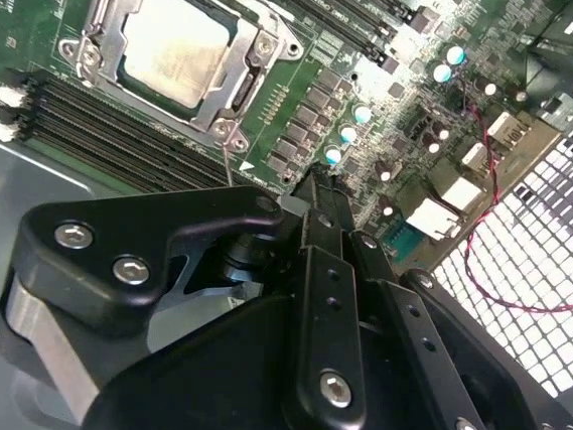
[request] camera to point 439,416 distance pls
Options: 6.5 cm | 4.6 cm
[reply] 6.5 cm
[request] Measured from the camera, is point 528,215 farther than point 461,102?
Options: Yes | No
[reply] No
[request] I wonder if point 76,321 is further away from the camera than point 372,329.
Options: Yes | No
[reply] No
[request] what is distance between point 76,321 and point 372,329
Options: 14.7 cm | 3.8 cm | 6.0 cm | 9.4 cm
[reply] 6.0 cm
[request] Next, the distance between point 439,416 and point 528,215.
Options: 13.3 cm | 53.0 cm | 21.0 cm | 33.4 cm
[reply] 13.3 cm
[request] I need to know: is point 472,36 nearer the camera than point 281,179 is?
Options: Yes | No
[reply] Yes
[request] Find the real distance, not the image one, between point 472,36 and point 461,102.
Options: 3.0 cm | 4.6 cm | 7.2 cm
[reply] 3.0 cm
